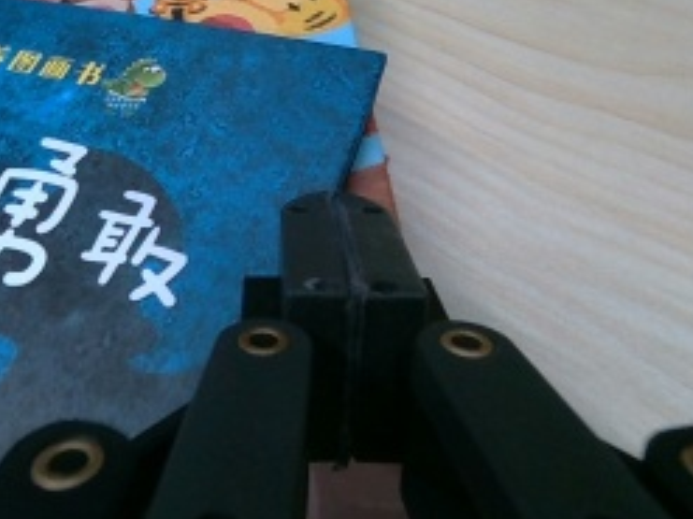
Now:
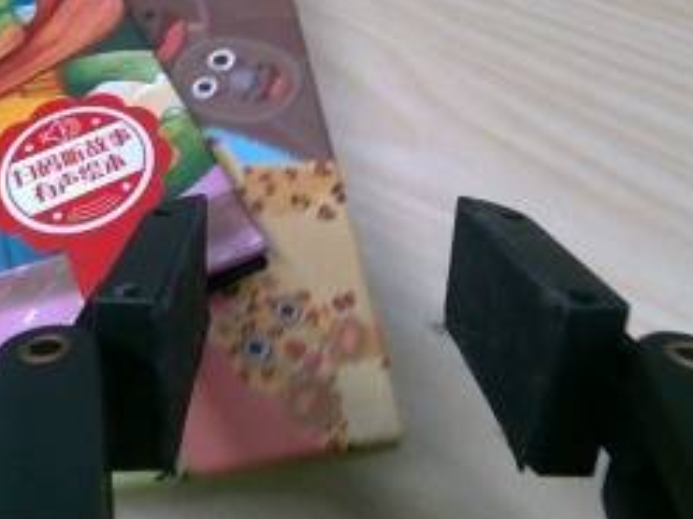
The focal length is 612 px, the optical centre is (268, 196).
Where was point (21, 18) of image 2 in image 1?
hidden
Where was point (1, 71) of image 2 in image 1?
out of view
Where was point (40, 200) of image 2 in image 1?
out of view
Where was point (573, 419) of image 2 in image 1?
on the gripper
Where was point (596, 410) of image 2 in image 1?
on the gripper
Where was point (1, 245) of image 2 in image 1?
out of view
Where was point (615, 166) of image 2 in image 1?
out of view
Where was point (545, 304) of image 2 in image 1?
on the gripper
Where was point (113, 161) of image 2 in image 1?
out of view
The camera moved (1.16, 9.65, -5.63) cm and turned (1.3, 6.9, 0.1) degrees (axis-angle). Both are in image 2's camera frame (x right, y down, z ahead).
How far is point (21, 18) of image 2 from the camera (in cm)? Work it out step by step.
Same point in image 1: hidden, so can't triangulate
Estimated depth ≈ 14.8 cm
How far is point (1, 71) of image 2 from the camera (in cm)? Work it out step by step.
Same point in image 1: out of view, so can't triangulate
Estimated depth ≈ 13.4 cm
